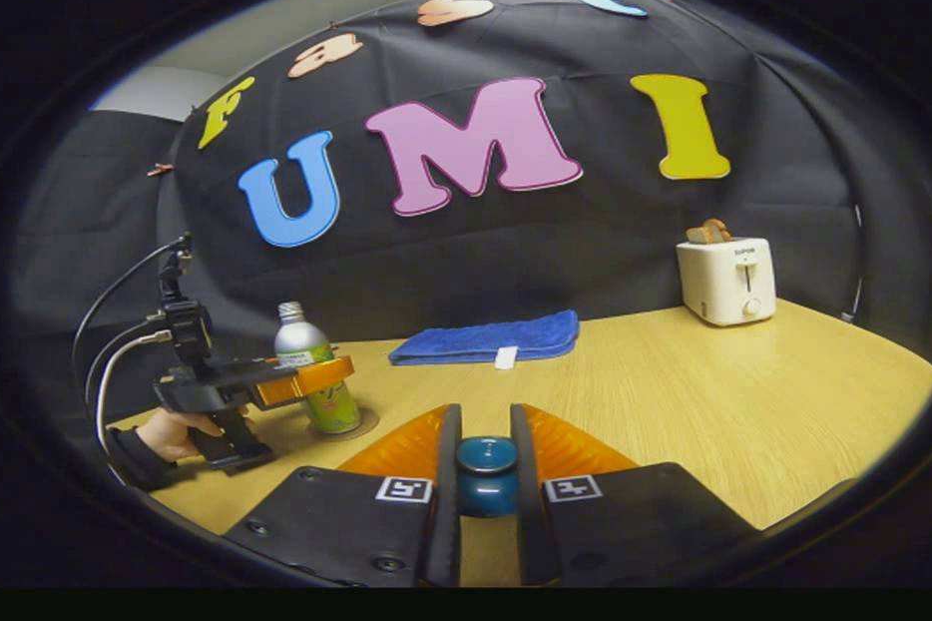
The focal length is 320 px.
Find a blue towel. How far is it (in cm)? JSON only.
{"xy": [439, 345], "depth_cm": 60.2}
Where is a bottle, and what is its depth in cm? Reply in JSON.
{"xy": [302, 345], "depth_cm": 29.3}
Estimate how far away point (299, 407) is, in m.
0.418
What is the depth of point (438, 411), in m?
0.136
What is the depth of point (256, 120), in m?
0.515
